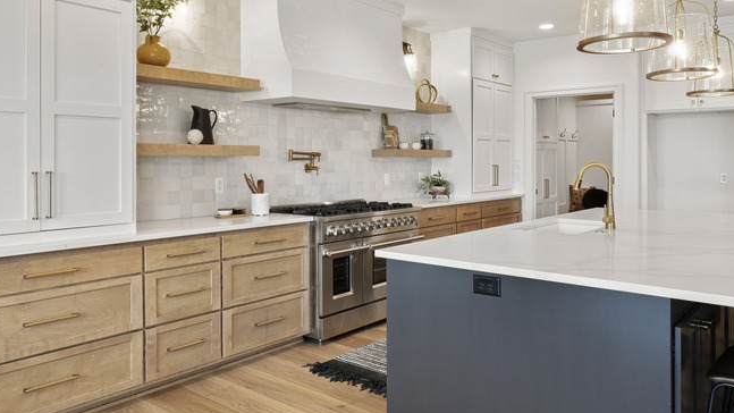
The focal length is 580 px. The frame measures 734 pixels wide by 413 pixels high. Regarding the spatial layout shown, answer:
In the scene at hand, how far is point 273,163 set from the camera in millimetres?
4457

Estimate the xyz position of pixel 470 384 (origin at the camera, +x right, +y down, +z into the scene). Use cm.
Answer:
(39, 67, 222)

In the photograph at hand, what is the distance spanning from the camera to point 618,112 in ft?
19.8

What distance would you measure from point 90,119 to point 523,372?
90.4 inches

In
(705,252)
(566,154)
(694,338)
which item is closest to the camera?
(694,338)

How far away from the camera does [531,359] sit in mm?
2070

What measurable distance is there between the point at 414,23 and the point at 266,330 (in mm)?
3430

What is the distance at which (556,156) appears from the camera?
745 cm

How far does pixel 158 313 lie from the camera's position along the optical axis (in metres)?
3.06

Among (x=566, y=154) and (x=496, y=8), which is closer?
(x=496, y=8)

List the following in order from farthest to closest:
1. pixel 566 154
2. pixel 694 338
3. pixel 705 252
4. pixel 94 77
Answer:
pixel 566 154 > pixel 94 77 > pixel 705 252 > pixel 694 338

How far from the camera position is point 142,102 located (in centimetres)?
358

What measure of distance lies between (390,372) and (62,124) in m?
1.90

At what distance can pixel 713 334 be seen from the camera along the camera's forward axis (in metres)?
2.31

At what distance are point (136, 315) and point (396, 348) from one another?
4.62 feet

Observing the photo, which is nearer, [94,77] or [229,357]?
[94,77]

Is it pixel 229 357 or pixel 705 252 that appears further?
pixel 229 357

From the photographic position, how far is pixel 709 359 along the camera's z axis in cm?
224

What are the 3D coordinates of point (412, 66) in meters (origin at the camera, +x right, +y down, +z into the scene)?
(0.46, -1.43, 5.90)

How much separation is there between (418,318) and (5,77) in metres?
2.06

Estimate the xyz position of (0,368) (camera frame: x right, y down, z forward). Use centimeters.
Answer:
(-157, 69, 247)

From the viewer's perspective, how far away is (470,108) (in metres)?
6.01

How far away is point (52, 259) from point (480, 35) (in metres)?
4.79
